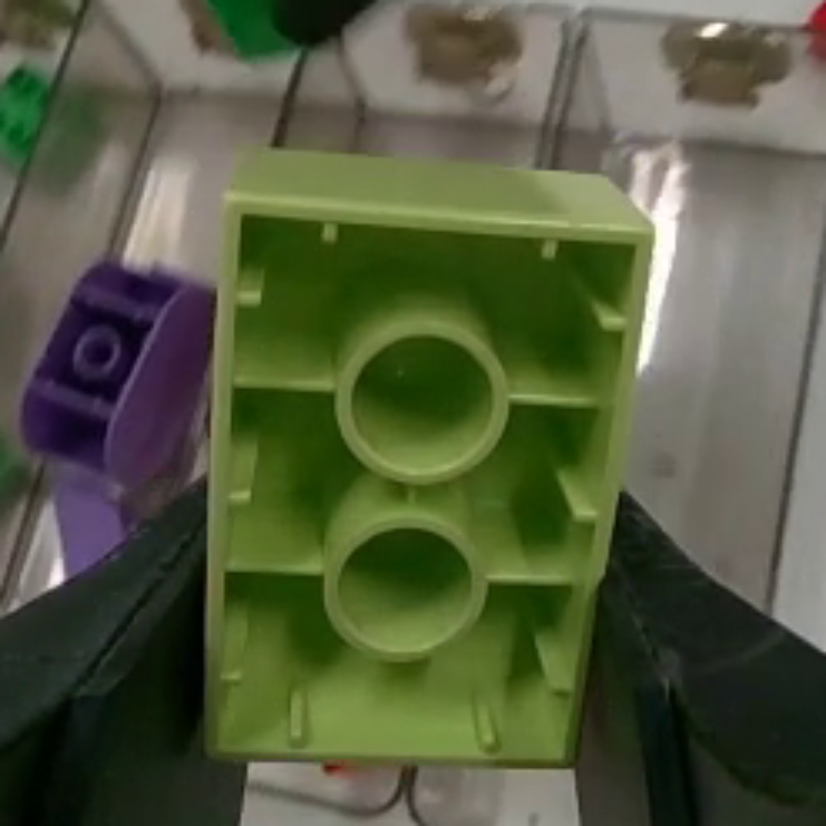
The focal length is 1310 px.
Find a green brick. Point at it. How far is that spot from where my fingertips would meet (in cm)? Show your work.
Where the fingertips would meet: at (406, 492), depth: about 14.9 cm
Green brick: at (429, 322), depth: about 10.0 cm
Forward = object depth - fingertip depth = 10.0 - 14.9 = -4.9 cm
Right of the fingertips: about 0.4 cm
Down from the fingertips: about -1.8 cm
Total distance = sqrt(forward^2 + right^2 + down^2) = sqrt((-4.9)^2 + 0.4^2 + (-1.8)^2) = 5.2 cm
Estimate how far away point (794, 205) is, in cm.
41.1
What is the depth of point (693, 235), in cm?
41.5
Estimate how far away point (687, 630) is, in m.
0.093
